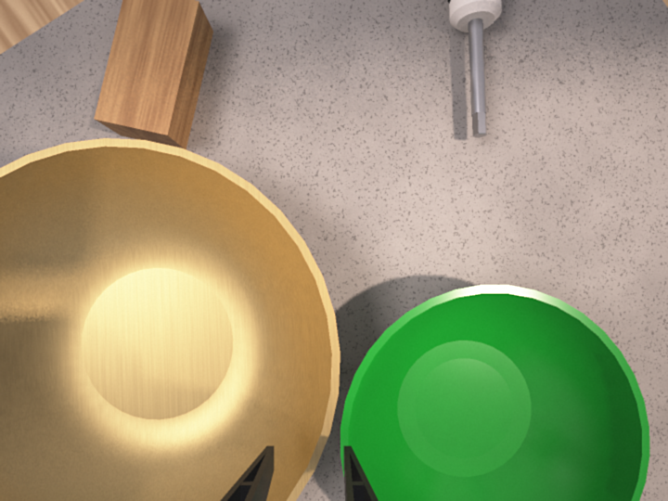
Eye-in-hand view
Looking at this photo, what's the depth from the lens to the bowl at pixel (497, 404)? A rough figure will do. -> 8 inches
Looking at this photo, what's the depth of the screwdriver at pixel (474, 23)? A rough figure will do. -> 7 inches
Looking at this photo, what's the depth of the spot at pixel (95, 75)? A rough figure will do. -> 8 inches
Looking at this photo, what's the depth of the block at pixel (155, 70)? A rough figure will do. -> 7 inches
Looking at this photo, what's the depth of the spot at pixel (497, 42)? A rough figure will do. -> 8 inches
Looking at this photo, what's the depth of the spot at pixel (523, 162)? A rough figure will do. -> 8 inches
